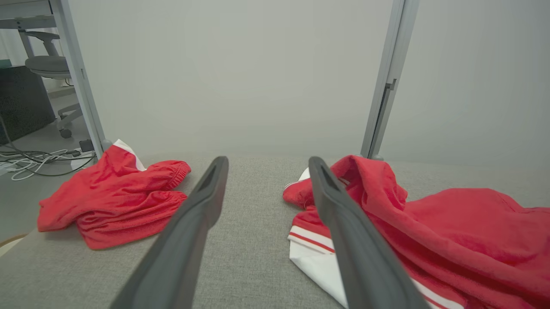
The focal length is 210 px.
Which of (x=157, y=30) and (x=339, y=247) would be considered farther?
(x=157, y=30)

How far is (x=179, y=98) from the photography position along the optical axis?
0.702 m

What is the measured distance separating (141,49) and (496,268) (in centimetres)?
87.4

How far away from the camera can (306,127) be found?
2.329 ft

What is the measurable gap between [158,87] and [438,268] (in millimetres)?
802

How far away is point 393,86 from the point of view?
25.04 inches

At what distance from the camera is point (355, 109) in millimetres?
671

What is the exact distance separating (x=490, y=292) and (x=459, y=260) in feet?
0.116

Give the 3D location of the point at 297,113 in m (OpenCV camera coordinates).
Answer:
(0.076, -0.118, 0.691)

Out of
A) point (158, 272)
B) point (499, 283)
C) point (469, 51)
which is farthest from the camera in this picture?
point (469, 51)

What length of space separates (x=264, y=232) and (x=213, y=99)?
551mm

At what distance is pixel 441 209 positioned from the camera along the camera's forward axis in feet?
0.913

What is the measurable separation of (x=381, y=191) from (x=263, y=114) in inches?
21.40

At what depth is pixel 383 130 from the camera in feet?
2.290

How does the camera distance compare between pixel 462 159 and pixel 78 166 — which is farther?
pixel 78 166

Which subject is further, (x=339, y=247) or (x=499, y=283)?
(x=499, y=283)

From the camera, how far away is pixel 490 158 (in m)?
0.701

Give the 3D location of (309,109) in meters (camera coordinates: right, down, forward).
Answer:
(0.112, -0.132, 0.682)

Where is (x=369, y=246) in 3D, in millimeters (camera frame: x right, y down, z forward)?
(28, 29, 62)

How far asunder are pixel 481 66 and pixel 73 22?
124.6cm

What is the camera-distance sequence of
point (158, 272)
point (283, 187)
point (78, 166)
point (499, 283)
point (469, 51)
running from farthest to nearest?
1. point (78, 166)
2. point (469, 51)
3. point (283, 187)
4. point (499, 283)
5. point (158, 272)

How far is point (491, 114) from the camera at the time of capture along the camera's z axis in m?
0.640

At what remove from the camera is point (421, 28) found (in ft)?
1.843
